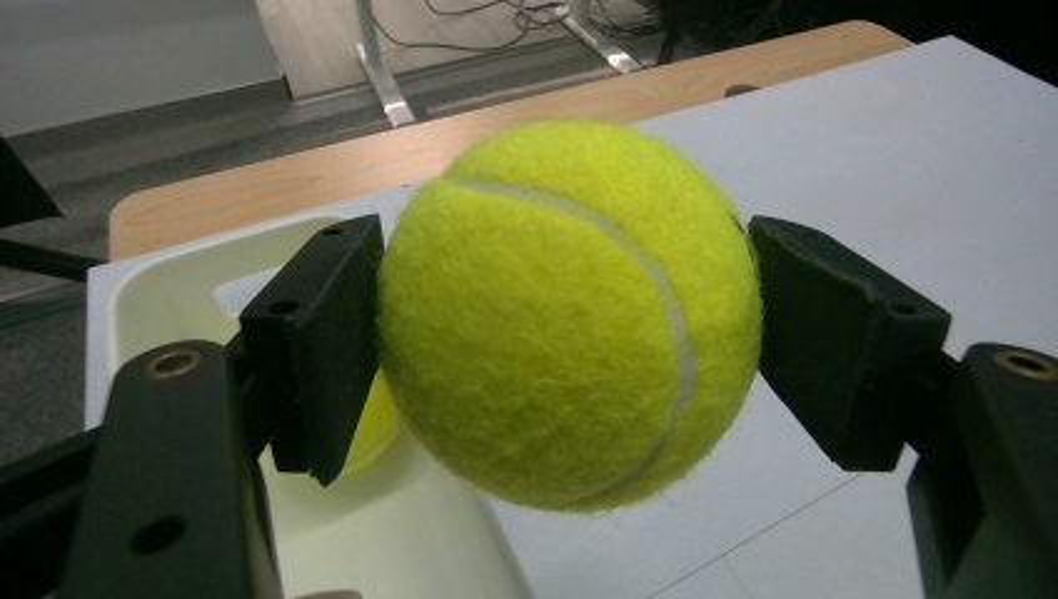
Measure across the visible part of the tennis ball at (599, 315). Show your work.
Actual size ≈ 6.6 cm
Edges: (380, 315), (762, 315)
Size in pixels = 762 − 380 = 382 px
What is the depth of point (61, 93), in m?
1.39
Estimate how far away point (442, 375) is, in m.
0.09
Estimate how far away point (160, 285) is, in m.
0.22
